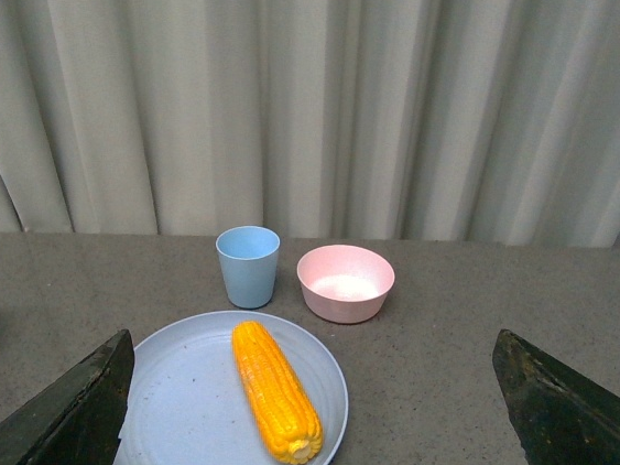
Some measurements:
**Question:** The gripper tips — how far from the corn at (285, 415)? (Unit: m) Number only.
**Answer:** 0.285

**Question:** Does the end effector need a leftward or rightward shift to align with the plate at (191, 446)?
**Answer:** left

**Question:** Is the plate at (191, 446) beyond where the jaws end up after a 0.1 metres advance along their pointing direction? Write 1 for yes and 0 for no.
**Answer:** 1

**Question:** To line the tool tip up with the plate at (191, 446), do you move up or down in the image?
**Answer:** down

